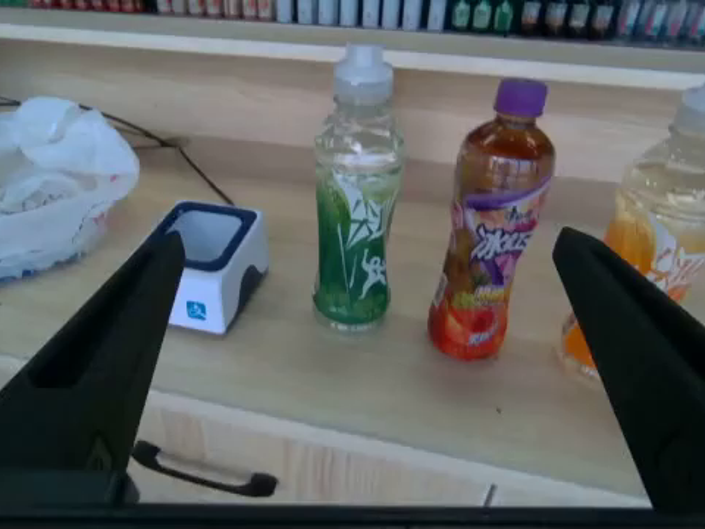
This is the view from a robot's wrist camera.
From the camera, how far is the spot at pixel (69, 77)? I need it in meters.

~0.770 m

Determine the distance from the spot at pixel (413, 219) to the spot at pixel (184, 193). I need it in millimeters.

~297 mm

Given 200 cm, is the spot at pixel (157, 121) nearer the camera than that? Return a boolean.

true

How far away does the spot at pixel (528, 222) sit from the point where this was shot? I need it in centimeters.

~31.4 cm

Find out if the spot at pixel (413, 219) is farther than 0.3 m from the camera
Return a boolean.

true

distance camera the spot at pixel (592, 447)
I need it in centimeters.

~33.7 cm

